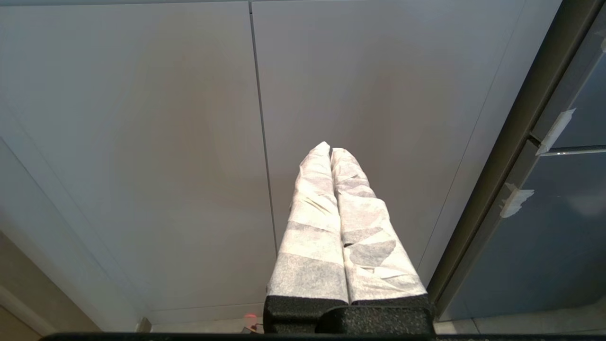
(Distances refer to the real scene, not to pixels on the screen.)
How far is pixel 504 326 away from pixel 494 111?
3.085ft

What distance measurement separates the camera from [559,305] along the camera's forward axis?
1183 mm

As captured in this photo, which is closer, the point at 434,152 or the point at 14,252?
the point at 14,252

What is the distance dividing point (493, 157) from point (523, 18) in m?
0.35

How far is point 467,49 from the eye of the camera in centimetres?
56.8

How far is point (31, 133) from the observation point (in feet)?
1.89

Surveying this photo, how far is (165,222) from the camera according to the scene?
785 millimetres

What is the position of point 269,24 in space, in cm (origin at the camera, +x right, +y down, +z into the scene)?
(-5.2, -24.4, 50.5)

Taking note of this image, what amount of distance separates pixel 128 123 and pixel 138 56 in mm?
141

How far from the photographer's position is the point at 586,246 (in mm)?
908

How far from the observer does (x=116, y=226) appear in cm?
76.9

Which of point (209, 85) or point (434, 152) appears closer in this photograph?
point (209, 85)

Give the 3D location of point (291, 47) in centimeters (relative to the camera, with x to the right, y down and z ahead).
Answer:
(-1.8, -21.9, 53.5)

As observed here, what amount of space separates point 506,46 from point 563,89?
136 mm

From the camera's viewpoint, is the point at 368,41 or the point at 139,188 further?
the point at 139,188

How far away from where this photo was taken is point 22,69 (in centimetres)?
50.3

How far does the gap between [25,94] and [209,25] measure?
1.122 feet

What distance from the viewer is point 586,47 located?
52.8 centimetres

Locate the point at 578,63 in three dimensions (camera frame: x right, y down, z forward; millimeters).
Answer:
(492, -195, 544)

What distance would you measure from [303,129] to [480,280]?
0.78 meters

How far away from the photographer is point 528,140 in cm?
68.0
